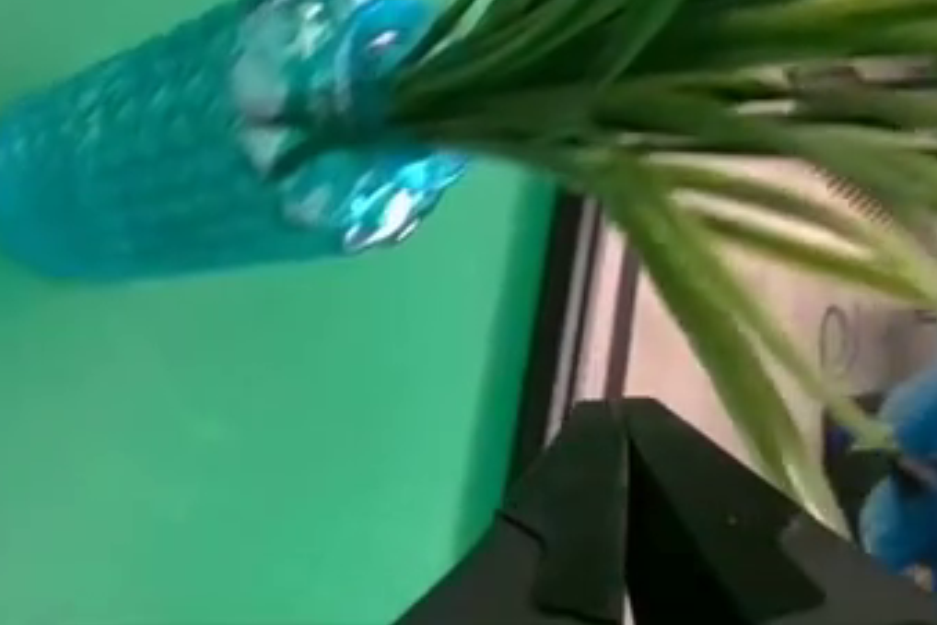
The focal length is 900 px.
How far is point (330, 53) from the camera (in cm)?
15.6
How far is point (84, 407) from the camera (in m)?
0.25
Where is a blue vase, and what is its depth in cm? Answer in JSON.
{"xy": [134, 192], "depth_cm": 18.6}
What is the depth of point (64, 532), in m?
0.24
